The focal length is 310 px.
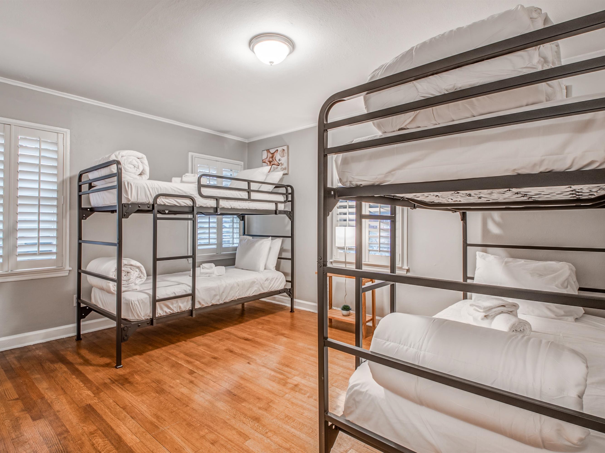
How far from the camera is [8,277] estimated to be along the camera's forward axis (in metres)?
2.82

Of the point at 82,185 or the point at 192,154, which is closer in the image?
the point at 82,185

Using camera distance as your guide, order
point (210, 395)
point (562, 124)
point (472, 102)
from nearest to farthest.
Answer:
1. point (562, 124)
2. point (472, 102)
3. point (210, 395)

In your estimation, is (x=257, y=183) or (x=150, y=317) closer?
(x=150, y=317)

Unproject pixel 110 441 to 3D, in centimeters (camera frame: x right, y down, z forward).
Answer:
(-104, 117, 164)

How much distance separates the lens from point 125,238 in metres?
3.57

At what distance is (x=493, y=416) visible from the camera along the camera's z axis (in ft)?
3.02

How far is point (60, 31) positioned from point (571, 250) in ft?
13.4

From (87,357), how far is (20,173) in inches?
73.0

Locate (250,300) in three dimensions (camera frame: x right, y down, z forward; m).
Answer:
(-0.62, 0.88, 3.64)

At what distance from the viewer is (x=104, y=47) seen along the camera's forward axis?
2.30m

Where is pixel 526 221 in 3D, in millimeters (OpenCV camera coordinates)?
(1931, -45, 2677)

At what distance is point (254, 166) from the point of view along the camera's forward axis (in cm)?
488

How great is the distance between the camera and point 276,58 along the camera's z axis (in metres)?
2.29

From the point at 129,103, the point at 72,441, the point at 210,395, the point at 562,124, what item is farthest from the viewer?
the point at 129,103

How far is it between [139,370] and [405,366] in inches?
90.4

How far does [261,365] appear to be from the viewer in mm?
2532

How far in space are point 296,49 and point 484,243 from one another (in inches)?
92.5

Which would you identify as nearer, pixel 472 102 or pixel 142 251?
pixel 472 102

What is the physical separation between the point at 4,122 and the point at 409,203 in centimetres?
363

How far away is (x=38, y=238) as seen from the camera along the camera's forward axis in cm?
297

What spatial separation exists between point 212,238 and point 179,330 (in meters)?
1.43

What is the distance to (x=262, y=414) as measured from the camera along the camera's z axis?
6.20 feet
